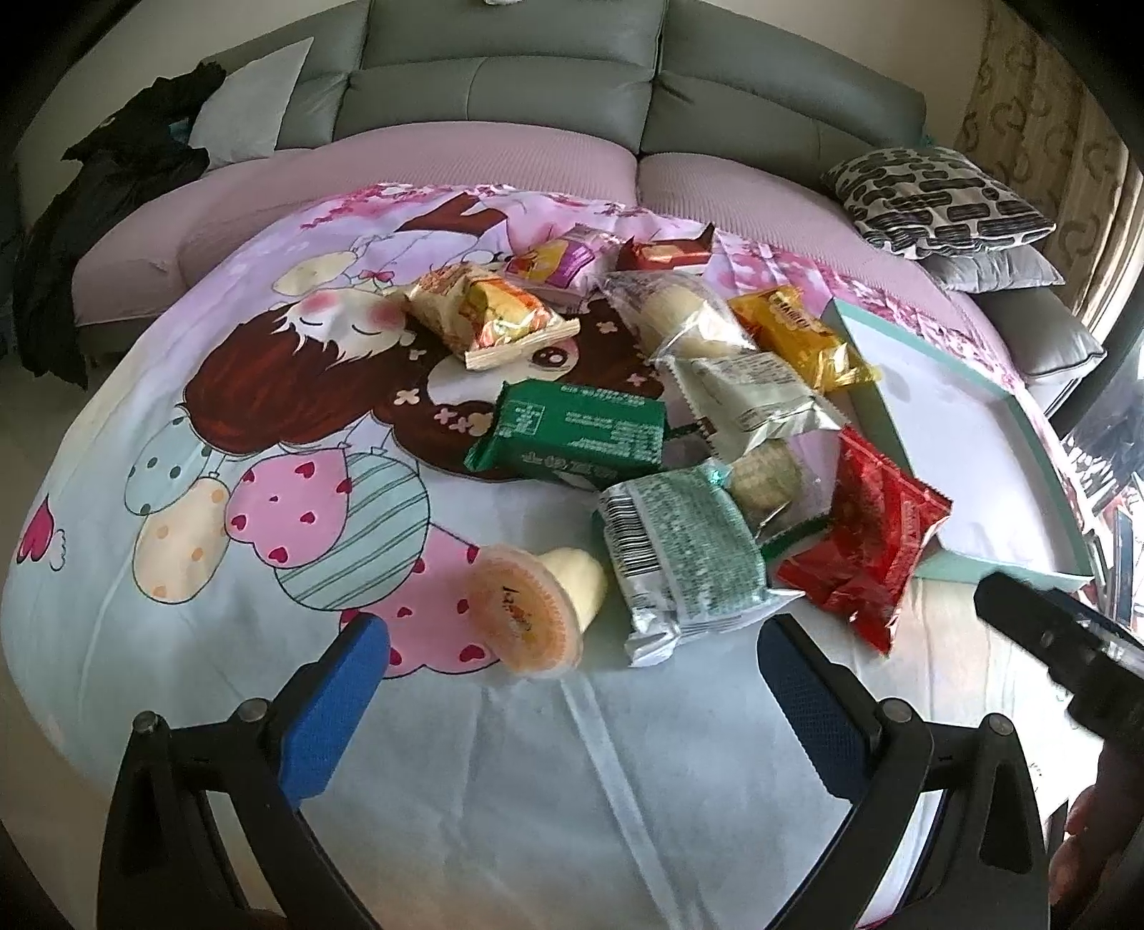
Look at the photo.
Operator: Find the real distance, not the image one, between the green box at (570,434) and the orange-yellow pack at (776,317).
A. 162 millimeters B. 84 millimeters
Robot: A
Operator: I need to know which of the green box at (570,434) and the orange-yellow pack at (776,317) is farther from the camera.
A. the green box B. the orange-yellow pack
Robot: B
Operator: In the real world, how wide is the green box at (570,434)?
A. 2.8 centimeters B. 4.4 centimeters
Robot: B
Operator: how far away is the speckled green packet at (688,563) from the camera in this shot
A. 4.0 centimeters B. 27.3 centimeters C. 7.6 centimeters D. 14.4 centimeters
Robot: D
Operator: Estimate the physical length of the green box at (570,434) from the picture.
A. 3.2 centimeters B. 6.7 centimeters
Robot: B
